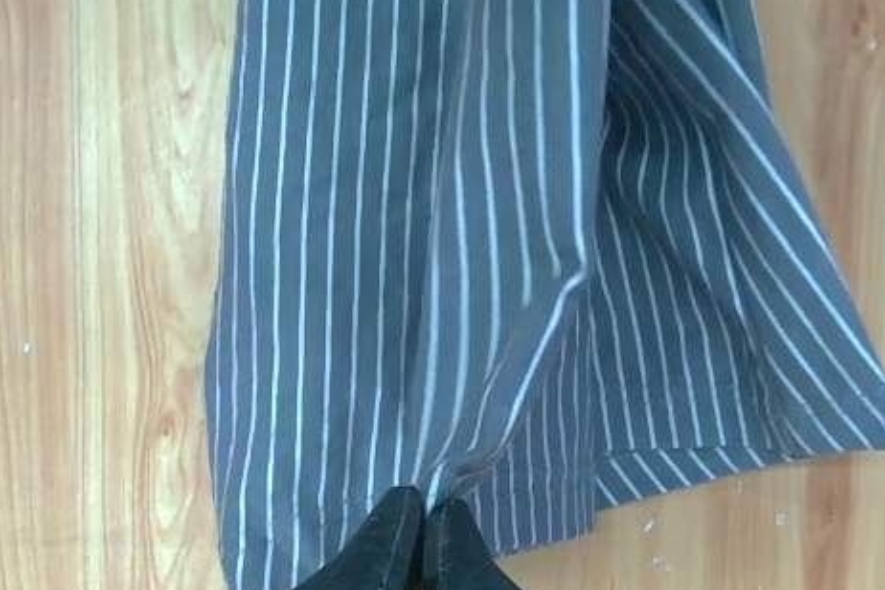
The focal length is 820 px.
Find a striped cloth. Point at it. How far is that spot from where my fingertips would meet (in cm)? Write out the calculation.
Where the fingertips would meet: at (426, 512), depth ≈ 14.9 cm
Striped cloth: at (537, 326), depth ≈ 16.0 cm
Forward = object depth − fingertip depth = 16.0 − 14.9 = 1.1 cm
Right of the fingertips ≈ 2.1 cm
Down from the fingertips ≈ -3.5 cm
Straight-line distance = √(forward² + right² + down²) = √(1.1² + 2.1² + (-3.5)²) = 4.2 cm
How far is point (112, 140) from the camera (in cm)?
21.5
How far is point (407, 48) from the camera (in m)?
0.215
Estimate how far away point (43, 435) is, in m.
0.219
